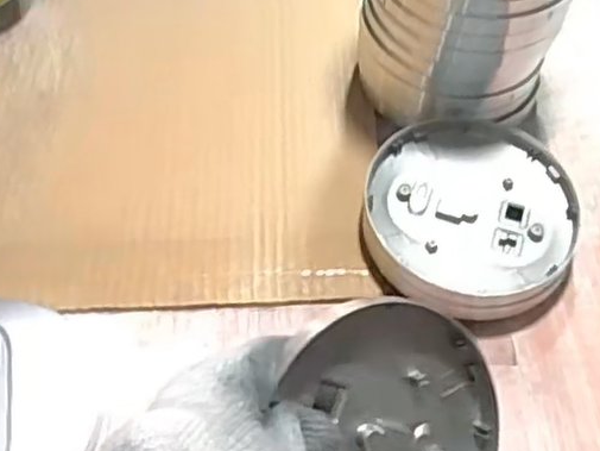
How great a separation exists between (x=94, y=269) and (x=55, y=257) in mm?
26

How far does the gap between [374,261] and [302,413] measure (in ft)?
0.507

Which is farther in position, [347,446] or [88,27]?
[88,27]

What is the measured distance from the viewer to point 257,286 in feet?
1.633

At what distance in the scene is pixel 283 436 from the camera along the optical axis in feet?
1.134

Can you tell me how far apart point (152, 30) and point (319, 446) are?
1.201 ft

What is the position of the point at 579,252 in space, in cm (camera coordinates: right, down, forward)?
(18.4, 1.7, 51.3)

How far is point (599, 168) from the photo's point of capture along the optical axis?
1.825 feet

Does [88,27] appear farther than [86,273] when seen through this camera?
Yes

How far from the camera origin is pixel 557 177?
51.3cm

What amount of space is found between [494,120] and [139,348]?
273 millimetres

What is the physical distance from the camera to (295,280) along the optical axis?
1.634 feet

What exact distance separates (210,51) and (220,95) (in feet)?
0.150

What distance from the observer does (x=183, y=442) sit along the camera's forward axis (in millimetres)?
328

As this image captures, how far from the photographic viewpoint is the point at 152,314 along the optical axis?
0.487 m

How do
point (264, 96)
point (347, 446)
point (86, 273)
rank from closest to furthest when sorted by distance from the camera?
point (347, 446) < point (86, 273) < point (264, 96)

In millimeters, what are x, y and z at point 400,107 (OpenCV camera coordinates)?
(73, -85, 561)

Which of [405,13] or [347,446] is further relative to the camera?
[405,13]

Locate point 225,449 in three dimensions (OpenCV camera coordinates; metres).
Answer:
(-0.029, 0.087, 0.328)

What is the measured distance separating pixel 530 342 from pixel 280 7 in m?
0.325

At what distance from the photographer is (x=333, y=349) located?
39.2 cm

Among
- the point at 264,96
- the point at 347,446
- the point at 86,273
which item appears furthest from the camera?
the point at 264,96

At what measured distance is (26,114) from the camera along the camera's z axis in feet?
1.858
